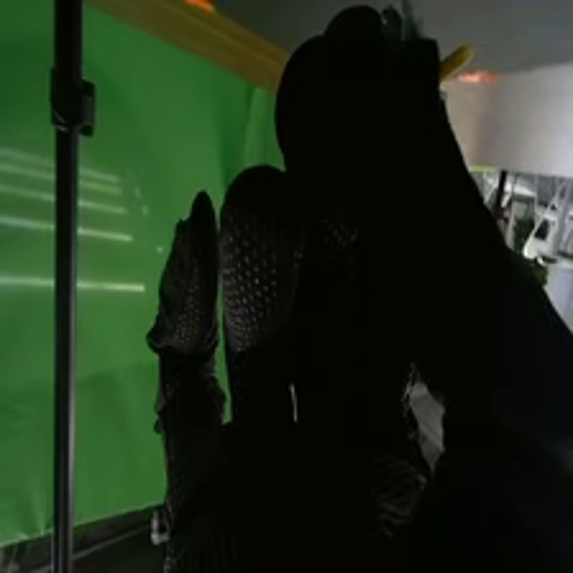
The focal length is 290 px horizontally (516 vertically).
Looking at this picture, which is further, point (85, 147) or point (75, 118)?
point (85, 147)

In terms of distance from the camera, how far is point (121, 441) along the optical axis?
1.16 meters

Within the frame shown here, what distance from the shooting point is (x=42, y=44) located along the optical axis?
85.7 cm

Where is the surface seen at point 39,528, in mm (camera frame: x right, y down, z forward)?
(-924, 508, 1063)

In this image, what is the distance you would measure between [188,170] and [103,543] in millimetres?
1682

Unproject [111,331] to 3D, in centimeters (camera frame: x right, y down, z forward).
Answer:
(-66.6, 9.9, 107.4)

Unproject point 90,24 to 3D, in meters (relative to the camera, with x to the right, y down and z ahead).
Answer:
(-0.626, -0.461, 0.902)

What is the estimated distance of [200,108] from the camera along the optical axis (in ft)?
3.72

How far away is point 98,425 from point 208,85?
85.6 centimetres

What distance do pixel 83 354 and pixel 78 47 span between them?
3.173ft

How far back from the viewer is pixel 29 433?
39.35 inches

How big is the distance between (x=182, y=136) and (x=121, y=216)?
0.906 feet

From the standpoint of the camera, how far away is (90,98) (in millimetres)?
296

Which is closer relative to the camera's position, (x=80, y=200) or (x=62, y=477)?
(x=62, y=477)

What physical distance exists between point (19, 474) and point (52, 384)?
0.20 m

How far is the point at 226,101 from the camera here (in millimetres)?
1186

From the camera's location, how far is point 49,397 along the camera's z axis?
1016mm

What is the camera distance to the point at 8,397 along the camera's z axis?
37.57 inches

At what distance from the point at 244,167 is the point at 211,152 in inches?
6.06

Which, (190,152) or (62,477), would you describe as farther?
(190,152)

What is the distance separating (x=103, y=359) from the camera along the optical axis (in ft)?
3.53
